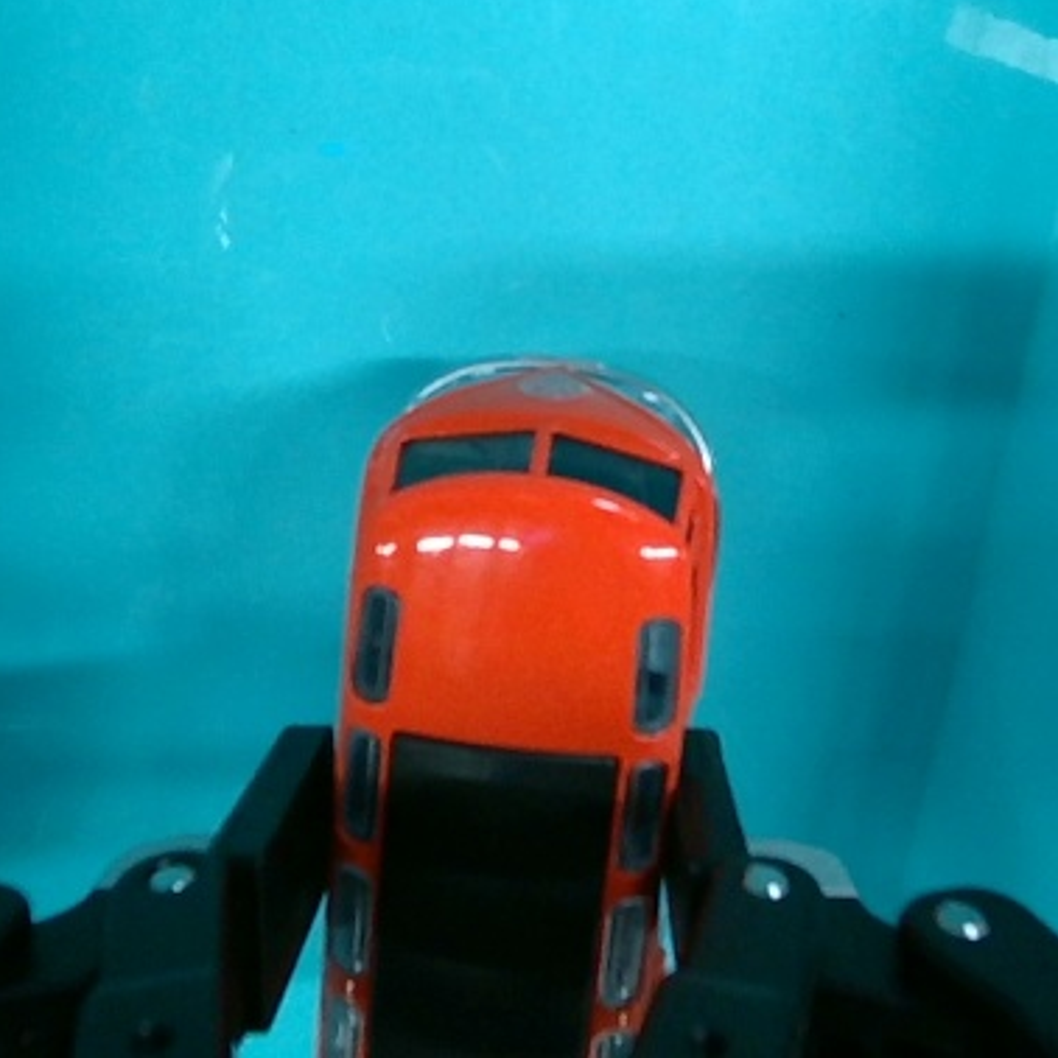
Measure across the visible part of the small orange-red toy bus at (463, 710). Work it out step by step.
Actual size ≈ 4.0 cm
Opposite edges: (342, 698), (681, 734)
Size in pixels = √((681 - 342)² + (734 - 698)²) = 341 px
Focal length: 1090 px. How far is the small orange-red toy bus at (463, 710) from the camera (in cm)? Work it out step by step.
Distance = focal length × actual size / size in pixels = 1090 × 4.0 / 341 = 12.8 cm
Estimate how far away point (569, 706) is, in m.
0.124
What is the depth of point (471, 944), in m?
0.127
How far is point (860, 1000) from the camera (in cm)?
10.3
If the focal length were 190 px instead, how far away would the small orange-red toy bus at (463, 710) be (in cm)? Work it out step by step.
Distance = focal length × actual size / size in pixels = 190 × 4.0 / 341 = 2.2 cm
